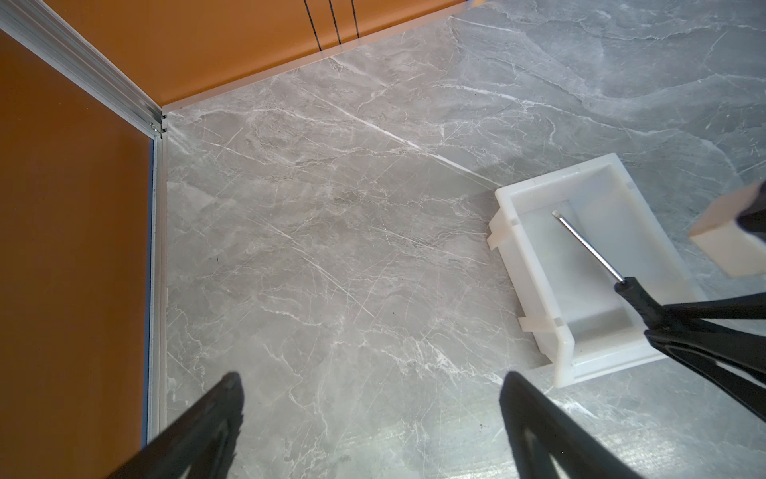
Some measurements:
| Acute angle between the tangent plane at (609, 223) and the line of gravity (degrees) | 1 degree |
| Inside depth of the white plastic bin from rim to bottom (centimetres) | 7.8 cm |
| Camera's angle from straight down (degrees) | 19 degrees |
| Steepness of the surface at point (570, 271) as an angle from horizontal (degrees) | 2 degrees |
